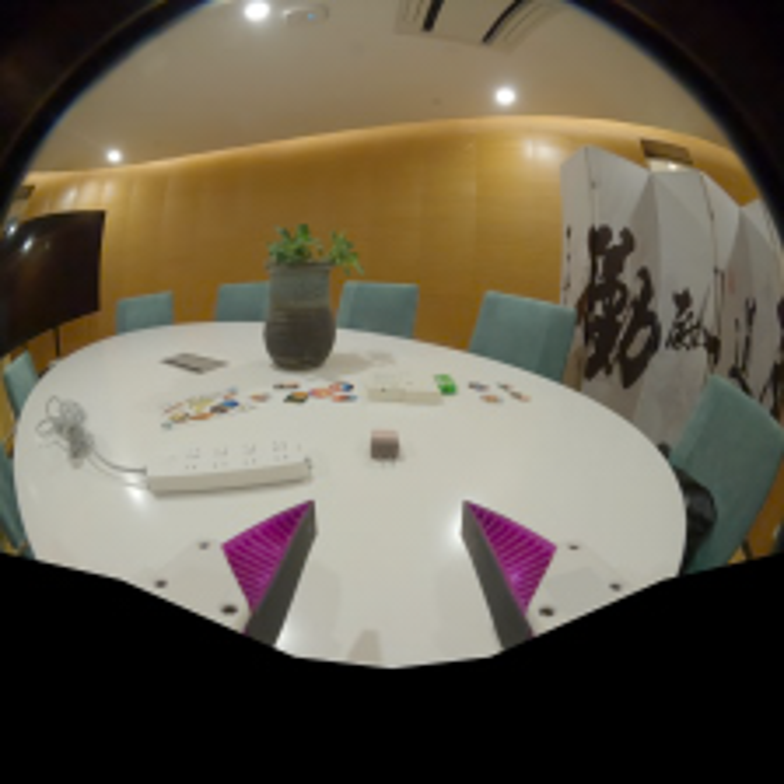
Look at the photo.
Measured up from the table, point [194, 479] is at 2.4 cm.
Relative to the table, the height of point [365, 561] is 0.0 cm.
